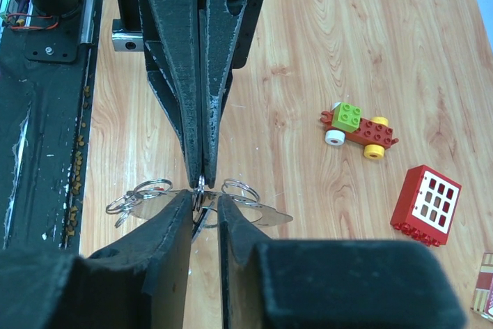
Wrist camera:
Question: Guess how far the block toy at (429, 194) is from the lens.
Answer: It's about 42.0 cm away.

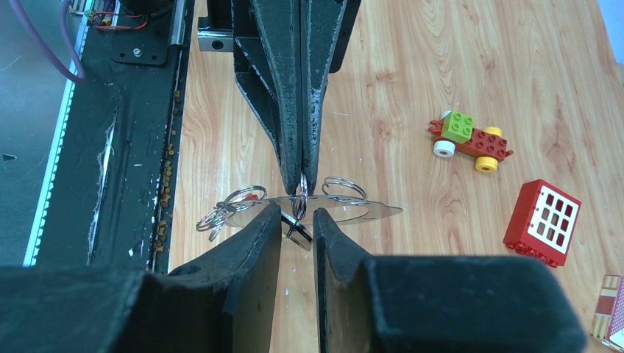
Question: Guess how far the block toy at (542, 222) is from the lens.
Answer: It's about 40.5 cm away.

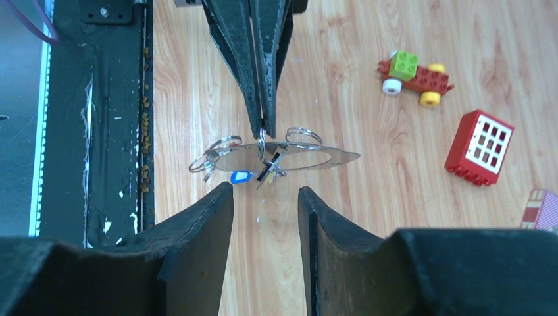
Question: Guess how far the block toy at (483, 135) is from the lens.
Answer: It's about 41.5 cm away.

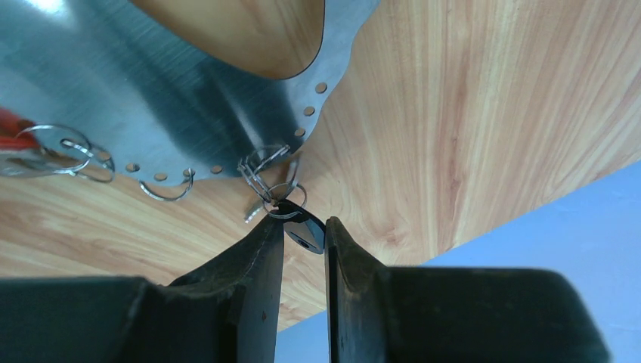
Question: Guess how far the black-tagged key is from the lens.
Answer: It's about 14.2 cm away.

